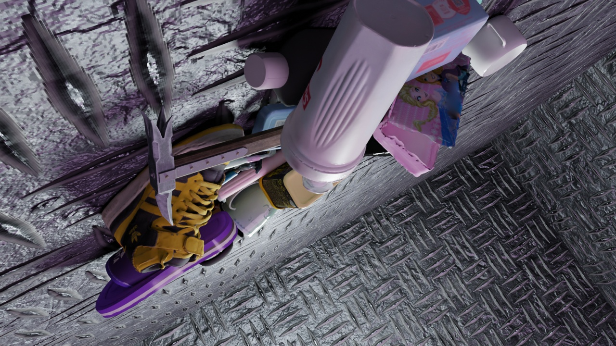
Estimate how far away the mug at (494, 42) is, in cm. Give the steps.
Opposite edges: (470, 65), (517, 27)
True span across the view ≈ 10.5 cm
Span in the image = sqrt((517 - 470)^2 + (65 - 27)^2) = 60 px
Focal length ≈ 440 px
Depth = focal length * true span / span in the image = 440 * 10.5 / 60 = 77.0 cm
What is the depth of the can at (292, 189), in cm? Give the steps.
Opposite edges: (267, 173), (306, 207)
True span across the view ≈ 9.1 cm
Span in the image = sqrt((306 - 267)^2 + (207 - 173)^2) = 52 px
Depth = focal length * true span / span in the image = 440 * 9.1 / 52 = 77.0 cm
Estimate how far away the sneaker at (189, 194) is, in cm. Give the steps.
Opposite edges: (112, 234), (244, 133)
True span across the view ≈ 21.5 cm
Span in the image = sqrt((244 - 112)^2 + (234 - 133)^2) = 166 px
Depth = focal length * true span / span in the image = 440 * 21.5 / 166 = 57.0 cm
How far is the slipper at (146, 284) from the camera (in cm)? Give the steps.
Opposite edges: (95, 307), (234, 222)
True span across the view ≈ 27.6 cm
Span in the image = sqrt((234 - 95)^2 + (307 - 222)^2) = 163 px
Depth = focal length * true span / span in the image = 440 * 27.6 / 163 = 74.5 cm
